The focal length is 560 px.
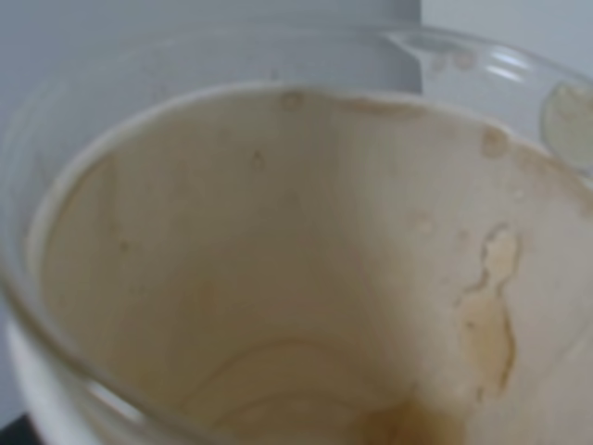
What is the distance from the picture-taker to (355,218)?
0.580ft

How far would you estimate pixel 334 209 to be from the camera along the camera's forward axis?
17.7 centimetres

